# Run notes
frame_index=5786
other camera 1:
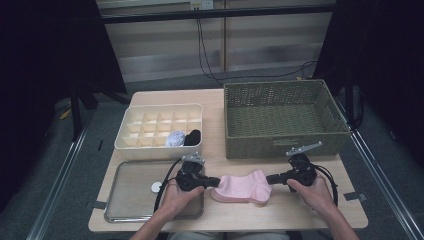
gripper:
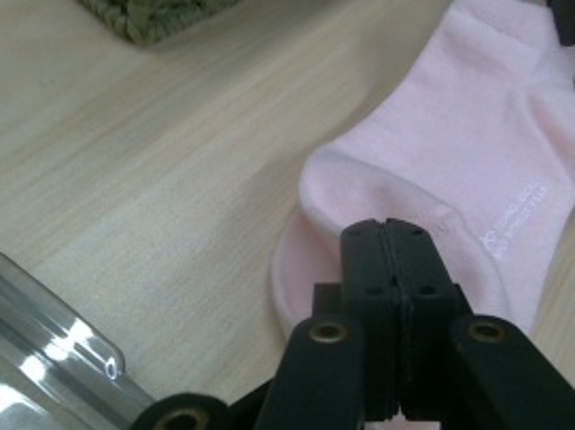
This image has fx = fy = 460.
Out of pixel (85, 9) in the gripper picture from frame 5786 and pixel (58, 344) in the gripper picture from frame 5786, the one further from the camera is pixel (85, 9) in the gripper picture from frame 5786.
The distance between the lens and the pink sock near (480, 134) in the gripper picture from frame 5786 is 0.166 meters.
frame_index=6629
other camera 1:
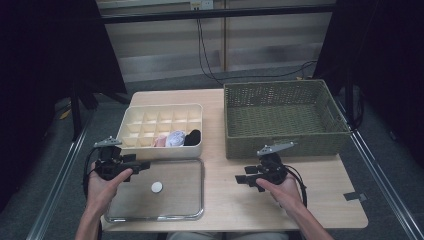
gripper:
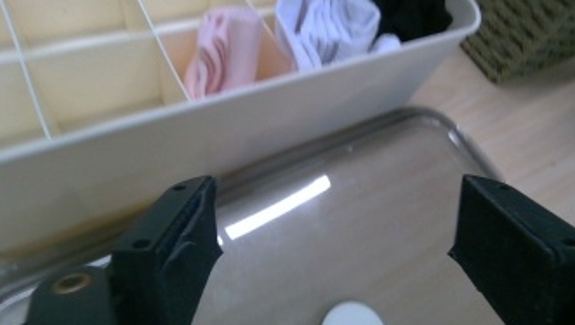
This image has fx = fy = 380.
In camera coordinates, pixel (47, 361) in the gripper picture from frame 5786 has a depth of 0.108 meters.
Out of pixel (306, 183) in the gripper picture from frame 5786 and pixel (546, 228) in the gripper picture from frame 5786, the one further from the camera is pixel (546, 228) in the gripper picture from frame 5786.
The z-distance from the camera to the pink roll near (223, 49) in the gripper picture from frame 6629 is 0.180 meters.
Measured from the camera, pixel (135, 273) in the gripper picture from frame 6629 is 0.066 meters away.
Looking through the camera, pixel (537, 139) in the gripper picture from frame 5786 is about 0.164 meters away.
